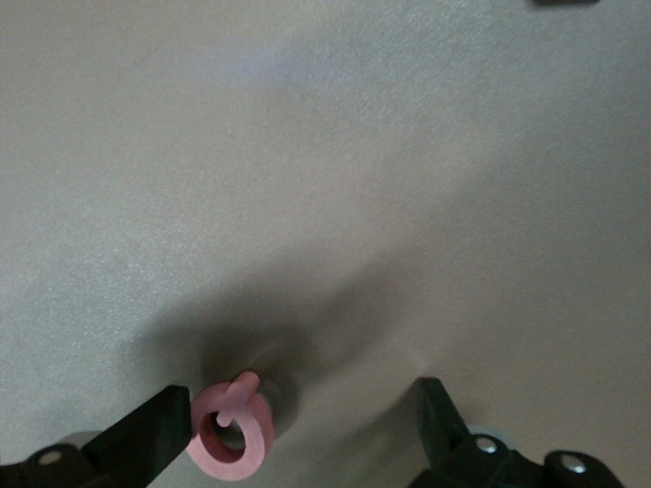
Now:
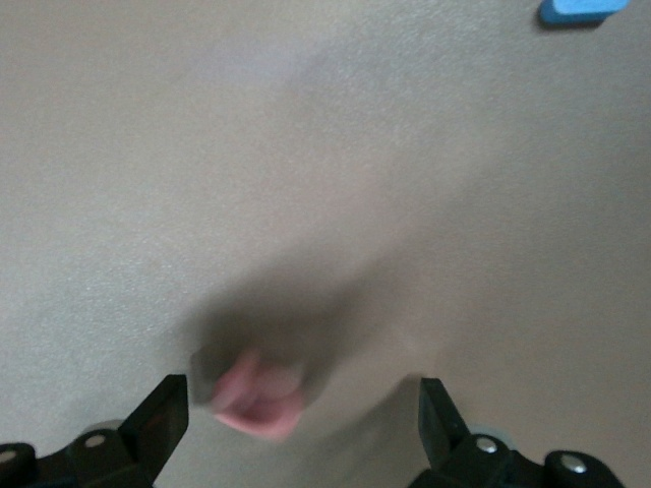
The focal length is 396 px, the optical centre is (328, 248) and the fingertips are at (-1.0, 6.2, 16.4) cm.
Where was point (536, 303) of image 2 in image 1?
[532, 302]
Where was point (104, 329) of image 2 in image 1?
[68, 333]
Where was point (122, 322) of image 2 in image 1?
[87, 325]
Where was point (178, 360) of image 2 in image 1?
[149, 365]
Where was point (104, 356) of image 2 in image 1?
[69, 361]
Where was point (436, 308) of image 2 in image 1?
[425, 308]
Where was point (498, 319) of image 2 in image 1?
[493, 320]
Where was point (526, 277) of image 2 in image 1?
[521, 274]
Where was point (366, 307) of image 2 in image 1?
[352, 307]
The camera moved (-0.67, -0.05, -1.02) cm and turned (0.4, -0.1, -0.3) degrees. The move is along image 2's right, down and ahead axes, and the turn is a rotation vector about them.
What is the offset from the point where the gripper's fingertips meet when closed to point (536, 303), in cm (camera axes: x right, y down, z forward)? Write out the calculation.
Match in image 1: (532, 302)
Lens distortion: small
Without the rotation = (532, 302) rotated by (-0.4, 0.1, 0.3) degrees = (533, 306)
Disparity in x = 533 − 536 = -3 px, too small to triangulate
Depth by eye ≈ 14.8 cm
Right of the camera = (x − centre x) × depth / focal length = (536 − 328) × 14.8 / 396 = 7.8 cm
Down from the camera = (y − centre y) × depth / focal length = (303 − 248) × 14.8 / 396 = 2.1 cm
Offset = (right, down, depth) − fingertips = (7.8, 2.1, 14.8) − (-1.0, 6.2, 16.4) = (8.8, -4.1, -1.6) cm
Would closing now pinch that exact spot? no
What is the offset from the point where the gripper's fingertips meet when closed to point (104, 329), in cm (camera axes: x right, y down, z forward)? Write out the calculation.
Match in image 1: (68, 333)
Lens distortion: small
Without the rotation = (68, 333) rotated by (-0.4, 0.1, 0.3) degrees = (68, 334)
Disparity in x = 68 − 104 = -36 px
Pixels from centre = 68 − 328 = -260 px
Depth = (focal length × move right − pixels from centre × move ahead) / disparity = (396 × (-0.67) − (-260) × (-1.02)) / (-36) = (-265.32 − 265.2) / (-36) = -530.52 / (-36) = 14.7 cm
Right of the camera = (x − centre x) × depth / focal length = (104 − 328) × 14.7 / 396 = -8.3 cm
Down from the camera = (y − centre y) × depth / focal length = (329 − 248) × 14.7 / 396 = 3.0 cm
Offset = (right, down, depth) − fingertips = (-8.3, 3.0, 14.7) − (-1.0, 6.2, 16.4) = (-7.3, -3.2, -1.7) cm
Would closing now pinch that exact spot? no
